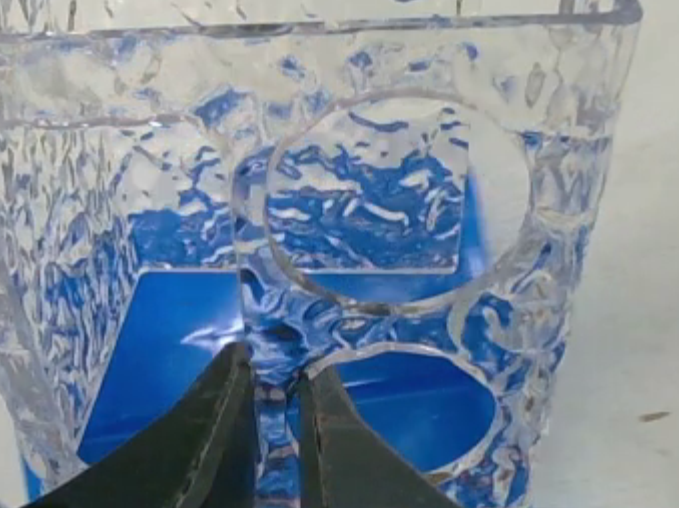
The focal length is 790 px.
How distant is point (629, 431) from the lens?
0.37 metres

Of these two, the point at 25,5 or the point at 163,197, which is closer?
the point at 25,5

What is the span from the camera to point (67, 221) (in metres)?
0.16

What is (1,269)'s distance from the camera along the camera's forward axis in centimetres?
12.3

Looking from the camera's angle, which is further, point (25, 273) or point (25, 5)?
point (25, 5)

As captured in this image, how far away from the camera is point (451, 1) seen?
17.8 cm

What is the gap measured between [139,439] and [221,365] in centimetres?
3.5

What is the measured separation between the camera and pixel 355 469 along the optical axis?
0.09m

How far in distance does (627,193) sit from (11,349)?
30.8cm

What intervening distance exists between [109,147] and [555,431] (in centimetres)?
26.3

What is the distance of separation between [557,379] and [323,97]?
0.30 meters

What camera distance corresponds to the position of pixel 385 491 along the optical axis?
0.08 m

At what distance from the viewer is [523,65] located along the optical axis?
0.10 metres

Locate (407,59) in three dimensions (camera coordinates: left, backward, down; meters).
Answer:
(-0.008, -0.099, -0.024)

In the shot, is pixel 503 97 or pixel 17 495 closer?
pixel 503 97

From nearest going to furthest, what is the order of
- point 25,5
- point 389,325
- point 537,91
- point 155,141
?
1. point 537,91
2. point 389,325
3. point 25,5
4. point 155,141

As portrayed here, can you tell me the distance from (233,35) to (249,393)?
61 mm

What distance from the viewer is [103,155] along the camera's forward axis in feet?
0.61

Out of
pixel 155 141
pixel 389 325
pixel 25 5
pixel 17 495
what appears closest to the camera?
pixel 389 325

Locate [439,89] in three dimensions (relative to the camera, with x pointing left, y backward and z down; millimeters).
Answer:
(-13, -102, -21)

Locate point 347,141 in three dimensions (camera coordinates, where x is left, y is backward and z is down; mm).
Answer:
(-2, -194, -27)

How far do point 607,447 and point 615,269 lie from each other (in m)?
0.08

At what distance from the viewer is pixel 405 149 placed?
0.638 ft
